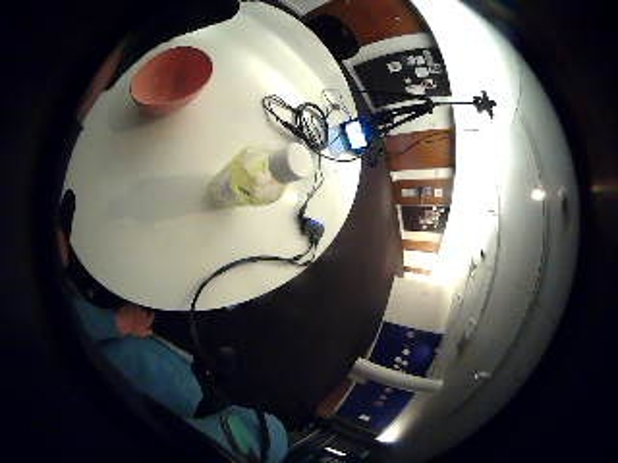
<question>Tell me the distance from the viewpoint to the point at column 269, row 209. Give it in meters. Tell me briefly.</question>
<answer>The estimated depth of the point at column 269, row 209 from the camera is 0.342 meters.</answer>
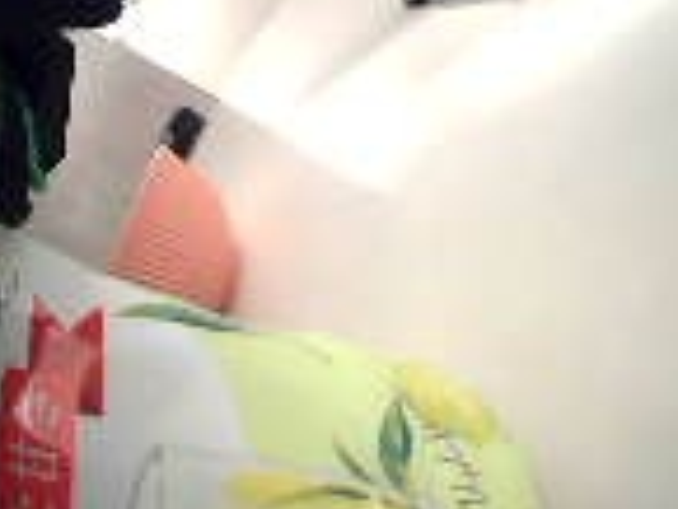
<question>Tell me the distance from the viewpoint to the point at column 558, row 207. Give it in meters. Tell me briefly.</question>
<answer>The estimated depth of the point at column 558, row 207 from the camera is 0.083 meters.</answer>
